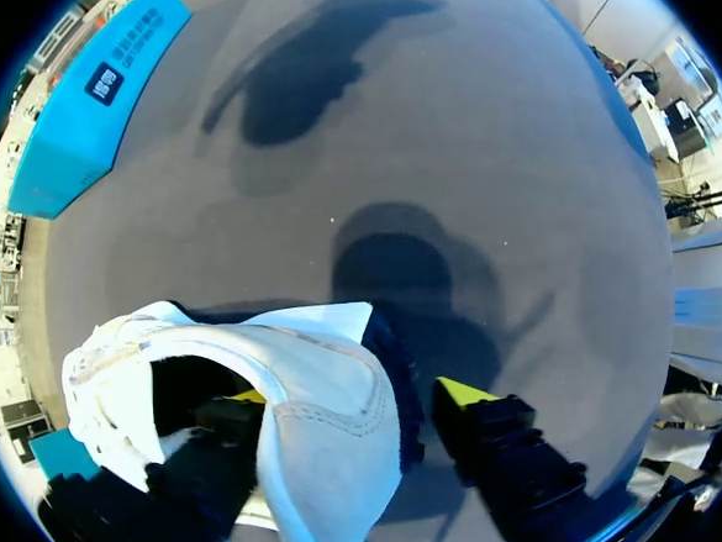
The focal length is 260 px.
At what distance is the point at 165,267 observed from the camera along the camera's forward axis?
0.543 feet

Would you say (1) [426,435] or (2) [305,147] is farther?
(2) [305,147]

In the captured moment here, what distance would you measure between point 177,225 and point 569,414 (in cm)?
34.2

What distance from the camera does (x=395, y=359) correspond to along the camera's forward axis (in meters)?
0.14

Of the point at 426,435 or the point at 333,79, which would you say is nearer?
the point at 426,435

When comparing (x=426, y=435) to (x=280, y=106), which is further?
(x=280, y=106)

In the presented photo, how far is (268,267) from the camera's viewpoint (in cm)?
15.7

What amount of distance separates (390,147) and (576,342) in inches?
7.49

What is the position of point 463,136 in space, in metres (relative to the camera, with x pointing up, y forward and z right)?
(0.094, 0.153, 0.070)

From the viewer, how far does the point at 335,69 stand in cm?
16.7

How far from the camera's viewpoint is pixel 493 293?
0.14 meters

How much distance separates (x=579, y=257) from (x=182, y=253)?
0.965ft

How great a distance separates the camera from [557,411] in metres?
0.13

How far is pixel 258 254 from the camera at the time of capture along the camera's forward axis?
0.16 m

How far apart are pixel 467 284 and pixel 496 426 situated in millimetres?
94

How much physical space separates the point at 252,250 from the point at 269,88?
141 millimetres

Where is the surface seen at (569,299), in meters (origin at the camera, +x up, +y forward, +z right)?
(-0.018, 0.138, 0.145)

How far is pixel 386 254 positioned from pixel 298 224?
0.191ft

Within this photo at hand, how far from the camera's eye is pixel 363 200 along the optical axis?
6.12 inches

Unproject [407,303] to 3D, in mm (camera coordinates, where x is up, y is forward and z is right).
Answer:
(-18, 148, 27)

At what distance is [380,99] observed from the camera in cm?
16.1
